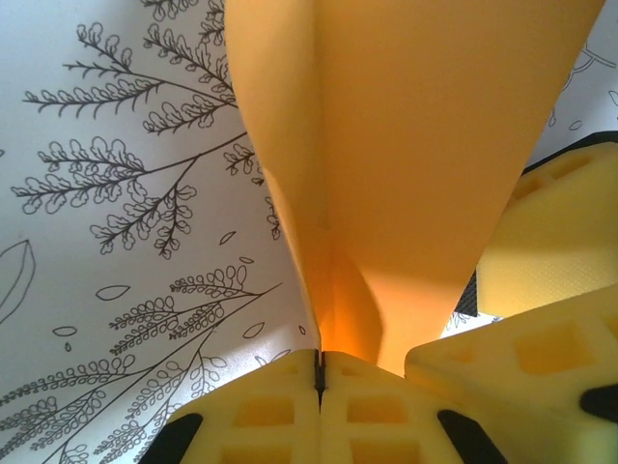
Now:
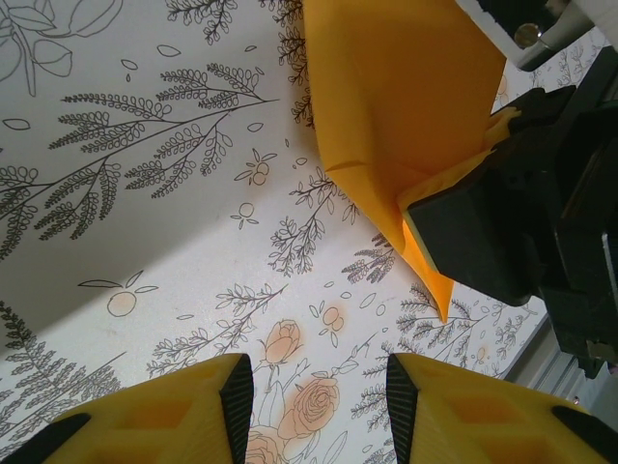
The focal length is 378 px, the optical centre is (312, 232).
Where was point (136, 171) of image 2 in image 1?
[108, 442]
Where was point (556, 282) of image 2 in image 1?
moved
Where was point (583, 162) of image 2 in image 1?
out of view
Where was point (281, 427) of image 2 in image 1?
out of view
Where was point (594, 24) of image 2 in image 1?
moved
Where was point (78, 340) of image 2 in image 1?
out of view
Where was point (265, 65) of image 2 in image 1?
[252, 249]
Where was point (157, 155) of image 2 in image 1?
[130, 414]
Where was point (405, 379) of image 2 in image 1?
on the gripper
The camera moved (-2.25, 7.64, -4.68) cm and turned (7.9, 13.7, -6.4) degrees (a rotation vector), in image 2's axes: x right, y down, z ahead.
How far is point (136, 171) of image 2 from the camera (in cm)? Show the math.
Match in image 1: (108, 442)
Lens distortion: small
With the camera's turn undone = (108, 442) rotated by (-7.9, -13.7, 6.4) degrees = (-96, 532)
Disparity in y = 532 − 171 = 361 px
Pixels from centre = 532 − 232 = 300 px
Depth = (focal length × move down − pixels from centre × move ahead) ÷ disparity = (378 × 7.64 − 300 × (-4.68)) ÷ 361 = (2887.92 − (-1404)) ÷ 361 = 4291.92 ÷ 361 = 11.9 cm
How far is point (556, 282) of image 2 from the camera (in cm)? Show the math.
Match in image 1: it moved, so can't triangulate
Depth ≈ 10.3 cm
